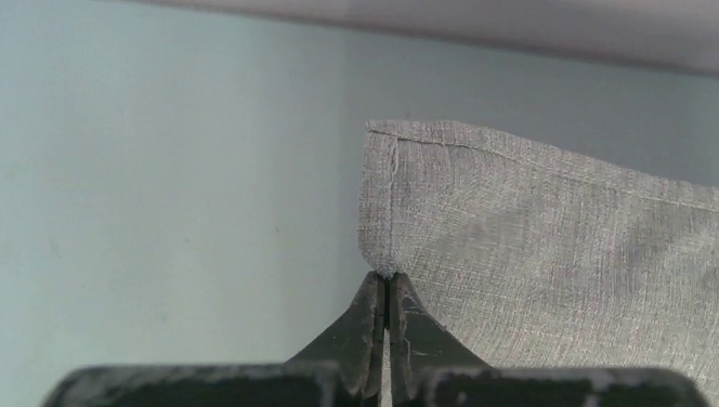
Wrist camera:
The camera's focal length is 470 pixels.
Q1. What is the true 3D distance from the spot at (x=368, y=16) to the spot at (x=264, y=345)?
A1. Around 32.5 centimetres, point to point.

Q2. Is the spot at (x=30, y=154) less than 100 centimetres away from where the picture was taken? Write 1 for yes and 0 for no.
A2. 1

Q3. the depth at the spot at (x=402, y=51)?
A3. It's about 47.8 centimetres away.

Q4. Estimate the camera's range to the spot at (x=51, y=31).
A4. The camera is 44.3 centimetres from the spot at (x=51, y=31).

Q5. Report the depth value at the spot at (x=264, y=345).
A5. Around 39.3 centimetres.

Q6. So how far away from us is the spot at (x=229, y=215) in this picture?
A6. Looks like 41.7 centimetres.

